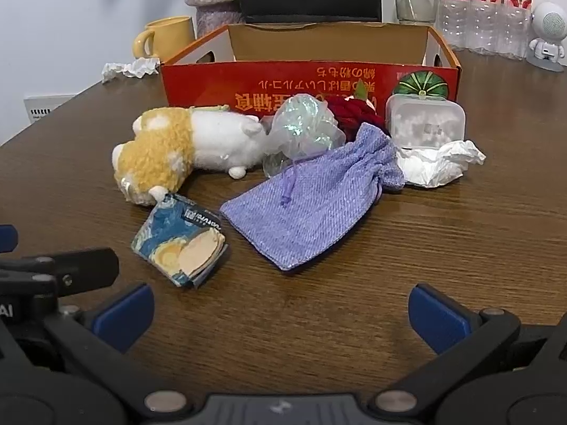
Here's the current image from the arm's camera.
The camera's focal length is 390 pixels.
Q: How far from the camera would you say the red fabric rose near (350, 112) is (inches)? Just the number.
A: 13.4
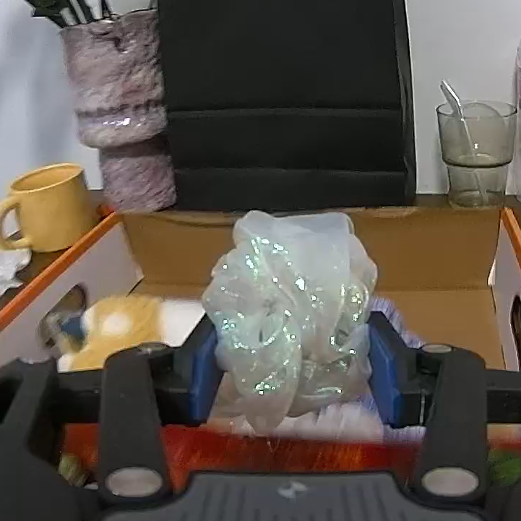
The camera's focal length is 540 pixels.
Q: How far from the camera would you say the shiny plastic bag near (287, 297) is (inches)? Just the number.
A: 4.9
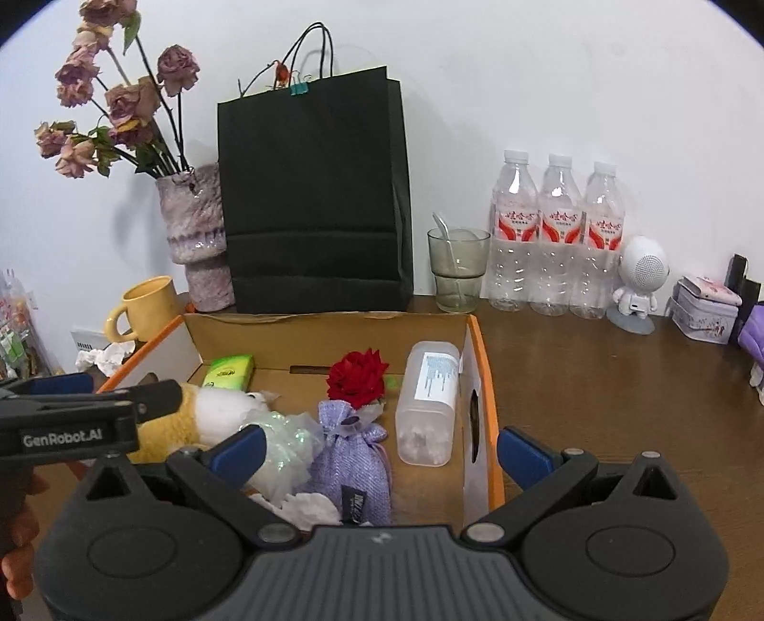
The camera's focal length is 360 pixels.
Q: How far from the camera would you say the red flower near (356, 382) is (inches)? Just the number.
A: 11.7
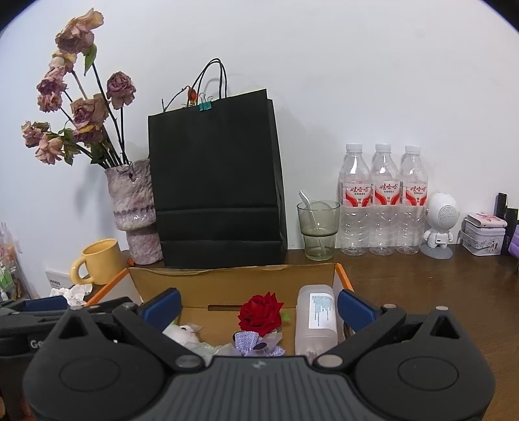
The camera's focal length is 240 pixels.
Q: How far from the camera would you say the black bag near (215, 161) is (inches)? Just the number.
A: 16.0
